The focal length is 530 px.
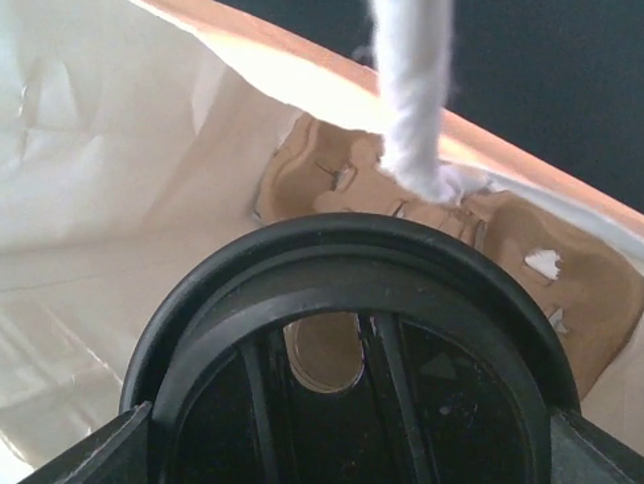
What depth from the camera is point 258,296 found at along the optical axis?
0.087 meters

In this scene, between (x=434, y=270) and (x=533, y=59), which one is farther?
(x=533, y=59)

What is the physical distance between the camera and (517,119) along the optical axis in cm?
36.0

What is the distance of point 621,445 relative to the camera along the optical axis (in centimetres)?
7.2

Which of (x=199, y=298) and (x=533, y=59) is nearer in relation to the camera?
(x=199, y=298)

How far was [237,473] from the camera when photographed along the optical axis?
0.295 feet

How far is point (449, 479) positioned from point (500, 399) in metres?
0.017

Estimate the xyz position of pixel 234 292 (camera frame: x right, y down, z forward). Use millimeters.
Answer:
(-16, 9, 95)

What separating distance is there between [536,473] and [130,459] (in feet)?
0.186

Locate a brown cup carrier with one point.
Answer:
(325, 185)

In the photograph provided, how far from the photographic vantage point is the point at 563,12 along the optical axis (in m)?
0.376

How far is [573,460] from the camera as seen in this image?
0.073 m

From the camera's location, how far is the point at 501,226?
0.924 ft

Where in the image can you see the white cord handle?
(412, 51)

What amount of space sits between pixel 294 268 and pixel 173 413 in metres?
0.032

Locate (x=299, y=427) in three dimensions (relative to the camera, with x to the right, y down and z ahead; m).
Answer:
(-0.004, 0.033, 0.093)

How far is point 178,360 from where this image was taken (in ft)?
0.284

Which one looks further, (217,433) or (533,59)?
(533,59)
